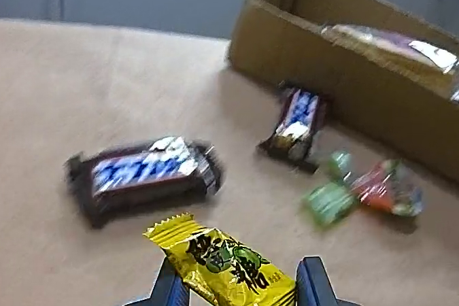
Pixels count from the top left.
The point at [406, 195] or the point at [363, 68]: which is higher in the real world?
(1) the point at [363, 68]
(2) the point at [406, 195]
(1) the point at [363, 68]

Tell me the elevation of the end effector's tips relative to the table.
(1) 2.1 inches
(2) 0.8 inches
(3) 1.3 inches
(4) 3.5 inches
(1) 2.1 inches

